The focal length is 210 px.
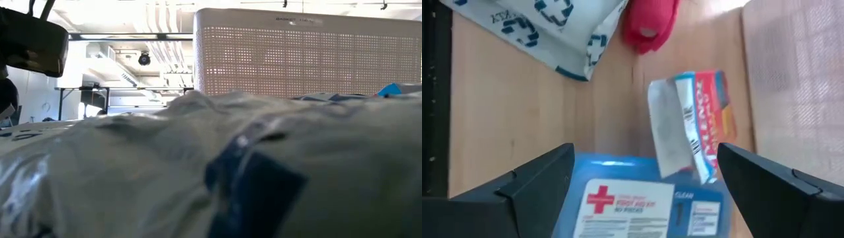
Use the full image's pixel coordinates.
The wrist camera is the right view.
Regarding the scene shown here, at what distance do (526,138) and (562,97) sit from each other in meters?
0.041

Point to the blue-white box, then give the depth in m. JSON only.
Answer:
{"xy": [633, 204], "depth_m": 0.149}

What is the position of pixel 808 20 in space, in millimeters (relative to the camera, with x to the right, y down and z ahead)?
(175, -98, 211)

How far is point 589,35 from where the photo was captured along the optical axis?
13.7 centimetres

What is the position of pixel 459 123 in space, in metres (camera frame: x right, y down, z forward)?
(-0.113, 0.003, 0.139)

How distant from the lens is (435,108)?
0.435ft

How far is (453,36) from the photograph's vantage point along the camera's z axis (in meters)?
0.138

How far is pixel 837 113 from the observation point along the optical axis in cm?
19.7

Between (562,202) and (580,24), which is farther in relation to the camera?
(580,24)

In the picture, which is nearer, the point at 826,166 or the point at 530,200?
the point at 530,200

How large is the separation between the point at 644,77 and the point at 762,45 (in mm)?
160

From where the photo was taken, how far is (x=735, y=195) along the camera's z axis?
0.093m

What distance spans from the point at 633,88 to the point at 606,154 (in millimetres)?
66

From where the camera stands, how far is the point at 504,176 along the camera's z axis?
6.9cm

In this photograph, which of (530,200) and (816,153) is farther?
(816,153)

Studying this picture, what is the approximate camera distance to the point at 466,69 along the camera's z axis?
14.1cm

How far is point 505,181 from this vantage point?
65 millimetres

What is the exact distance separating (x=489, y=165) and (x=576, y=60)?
0.098 meters
